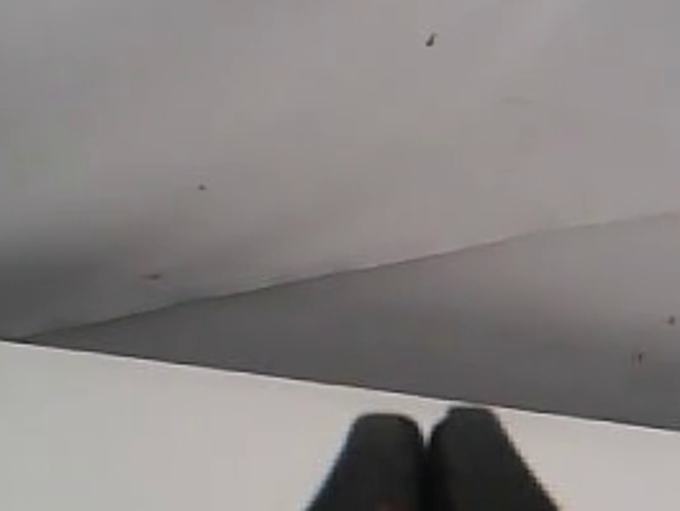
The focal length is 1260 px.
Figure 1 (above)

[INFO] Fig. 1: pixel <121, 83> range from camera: 71 cm
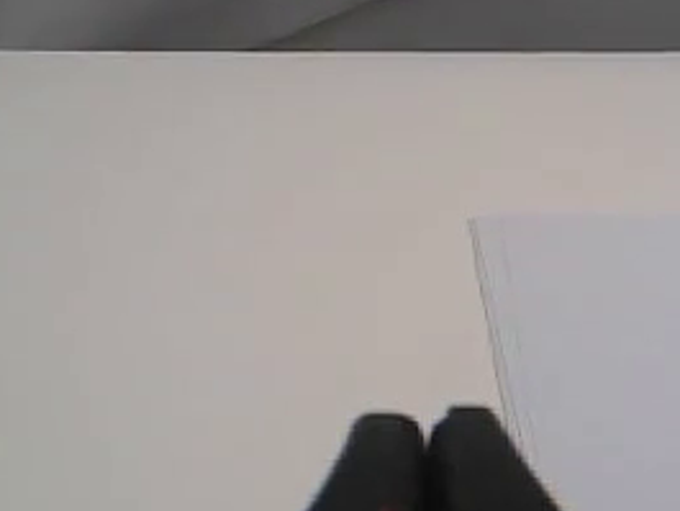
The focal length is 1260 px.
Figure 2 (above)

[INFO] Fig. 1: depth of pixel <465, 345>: 84 cm
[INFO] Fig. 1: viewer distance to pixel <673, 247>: 80 cm
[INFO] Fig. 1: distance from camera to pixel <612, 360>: 85 cm
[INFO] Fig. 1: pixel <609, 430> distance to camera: 73 cm
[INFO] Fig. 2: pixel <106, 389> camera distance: 45 cm
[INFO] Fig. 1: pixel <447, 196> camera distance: 77 cm
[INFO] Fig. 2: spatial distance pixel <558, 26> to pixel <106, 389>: 46 cm
